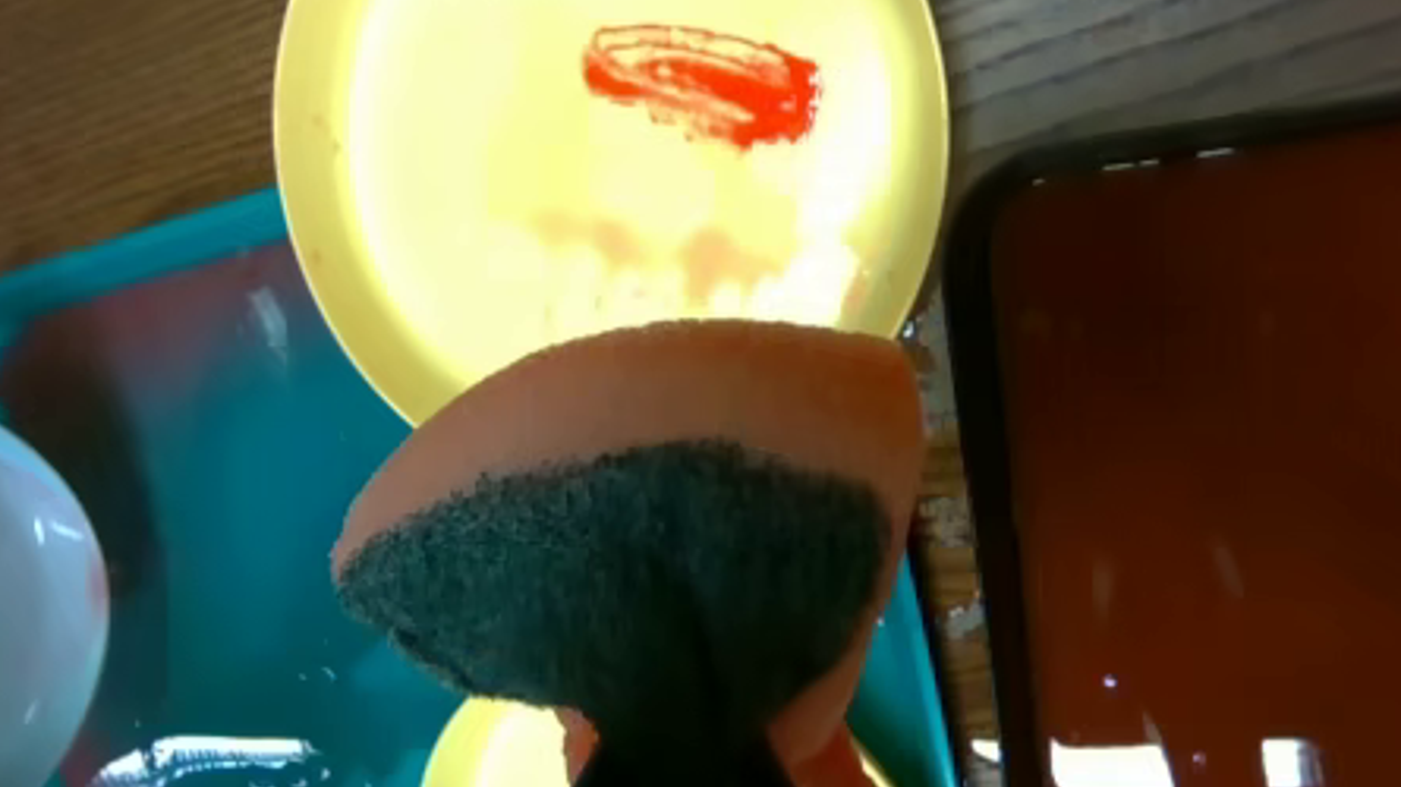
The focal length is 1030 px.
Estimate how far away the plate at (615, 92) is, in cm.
28.3
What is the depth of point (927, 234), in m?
0.249
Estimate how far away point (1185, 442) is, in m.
0.260
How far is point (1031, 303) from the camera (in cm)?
26.3
